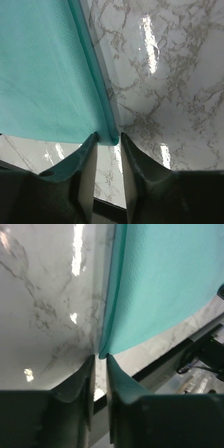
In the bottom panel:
- Is the camera closer to the teal t-shirt at column 164, row 285 than to point column 3, row 330?
(A) Yes (B) No
- B
- How far back from the lens is point column 112, row 232?
(A) 35.1 cm (B) 18.0 cm (C) 9.3 cm
- C
- How far from the camera would you say point column 136, row 242 is?
(A) 4.7 cm (B) 10.0 cm
- B
- How far does the camera sit from point column 78, row 292?
(A) 4.8 cm (B) 3.3 cm (C) 10.0 cm (D) 6.9 cm
- C
- Between point column 78, row 292 and the teal t-shirt at column 164, row 285, how far is it?
(A) 8.0 cm (B) 15.6 cm
- A
- How far is point column 109, row 366 from me, looking through this camera?
(A) 57.6 cm (B) 26.4 cm (C) 12.1 cm (D) 125.5 cm
- C
